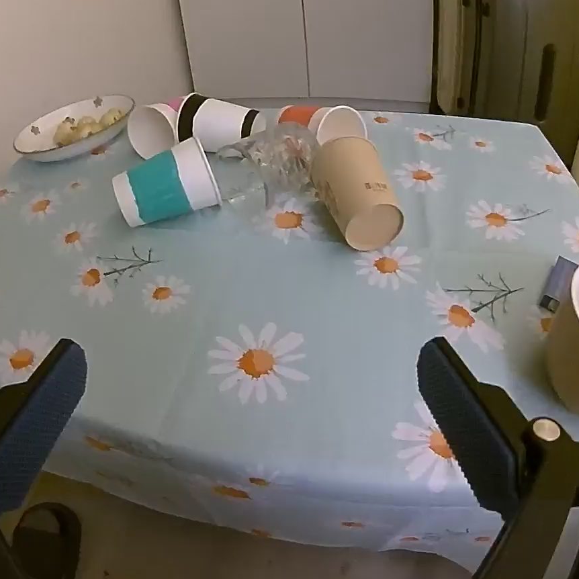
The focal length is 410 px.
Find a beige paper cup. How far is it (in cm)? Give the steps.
Location: (348, 176)
Opposite edges: (333, 139), (378, 248)
Span in pixels = √((378 − 333)² + (248 − 139)²) = 118 px
Physical span ≈ 10.3 cm
Depth = focal length × physical span / span in pixels = 410 × 10.3 / 118 = 35.8 cm
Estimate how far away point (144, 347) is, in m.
0.284
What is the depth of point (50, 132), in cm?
63.3
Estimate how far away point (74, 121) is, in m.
0.665
